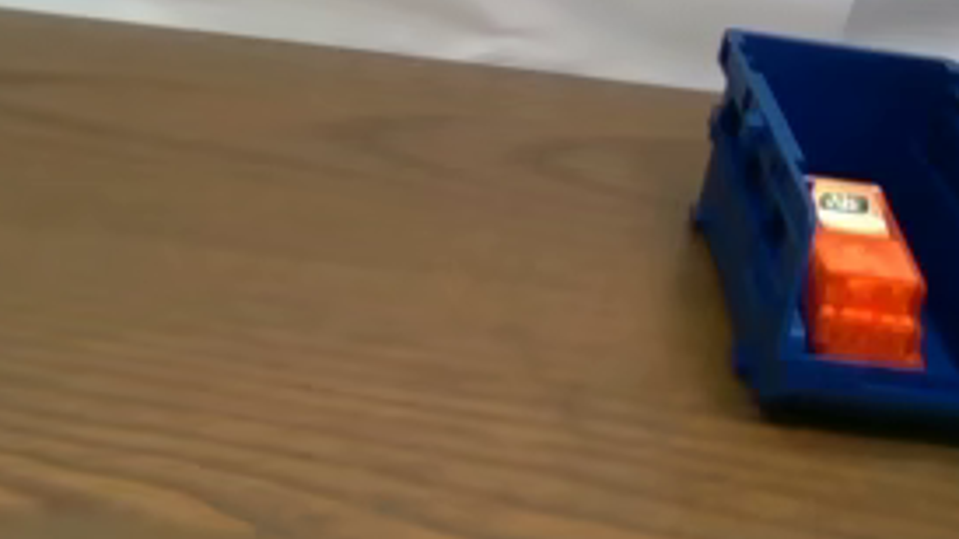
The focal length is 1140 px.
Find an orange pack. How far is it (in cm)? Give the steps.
Location: (862, 274)
Endpoints: (810, 271), (918, 271)
Size in the image = 918 - 810 = 108 px
Actual size ≈ 3.8 cm
Distance from the camera = focal length * actual size / size in the image = 1140 * 3.8 / 108 = 40.1 cm
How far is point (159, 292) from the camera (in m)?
0.415
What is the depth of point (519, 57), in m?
0.624
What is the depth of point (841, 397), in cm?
37.1
